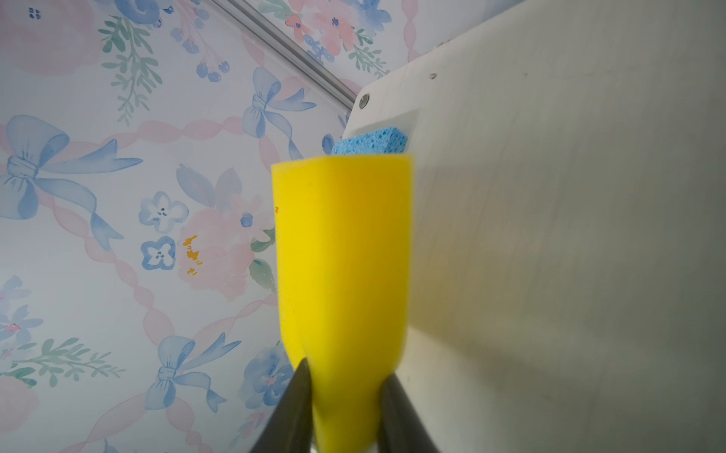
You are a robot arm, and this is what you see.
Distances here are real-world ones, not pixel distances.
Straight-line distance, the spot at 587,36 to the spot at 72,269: 63.5 cm.
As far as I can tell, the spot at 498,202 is 10.8 cm from the camera.
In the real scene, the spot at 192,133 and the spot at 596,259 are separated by 58.4 cm, point to point.
